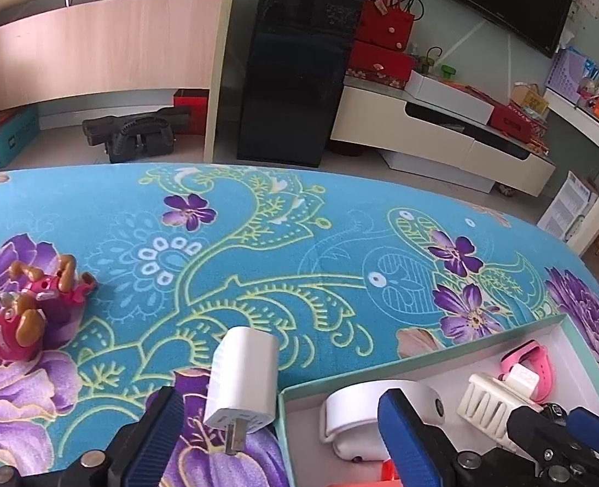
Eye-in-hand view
(1) What is the depth value of the charger @ <242, 382>?
Solution: 13.7cm
(2) What is the depth value of the point at <254, 259>?
Solution: 24.0cm
(3) What is the depth value of the cloth-covered table @ <327, 223>?
Solution: 28.9cm
(4) What is the depth value of the point at <354, 338>?
Solution: 21.4cm
(5) What is the depth value of the point at <429, 181>?
Solution: 150.1cm
(6) What is the depth value of the point at <160, 439>?
Solution: 7.9cm
(7) Is it the case that the point at <414, 472> lies farther from the camera than the point at <232, 146>?
Solution: No
(8) Report the depth value at the point at <489, 343>.
Solution: 20.6cm
